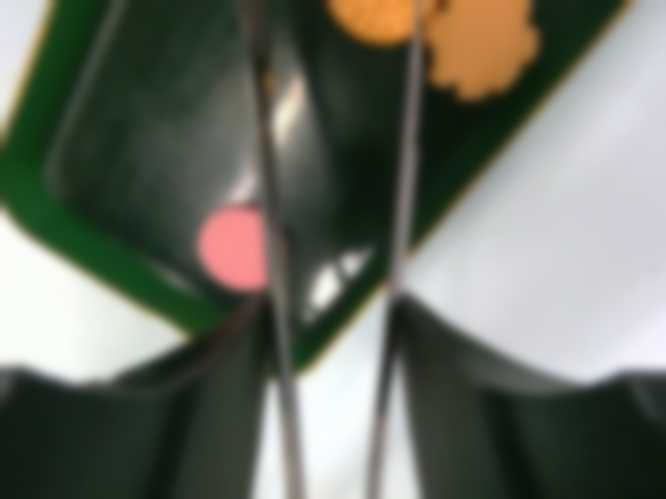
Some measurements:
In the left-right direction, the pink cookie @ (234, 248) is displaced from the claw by 2 inches left.
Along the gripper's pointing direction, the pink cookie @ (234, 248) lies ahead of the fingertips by 2 inches.
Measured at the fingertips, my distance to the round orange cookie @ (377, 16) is 4 inches.
